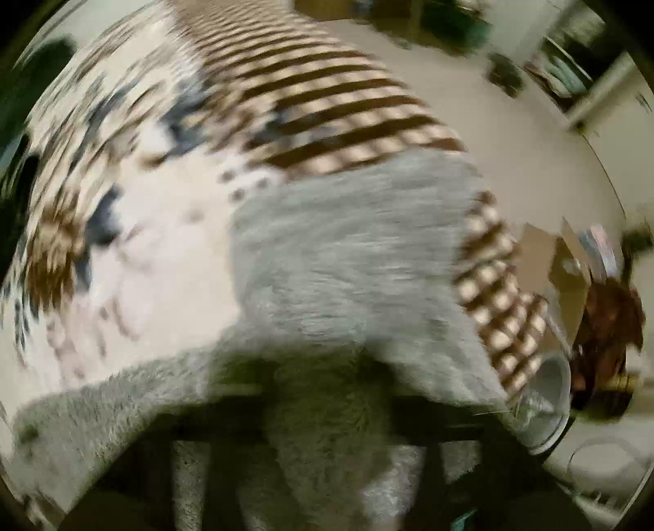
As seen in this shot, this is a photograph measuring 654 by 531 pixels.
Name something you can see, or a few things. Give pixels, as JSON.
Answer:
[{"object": "white bowl", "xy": [552, 391]}, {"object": "checked blanket", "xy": [348, 110]}, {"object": "pants", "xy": [327, 408]}, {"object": "cardboard box", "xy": [564, 277]}]

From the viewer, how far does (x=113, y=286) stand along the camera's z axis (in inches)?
7.00

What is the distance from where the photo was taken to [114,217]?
0.606ft

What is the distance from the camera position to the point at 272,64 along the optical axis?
9.06 inches
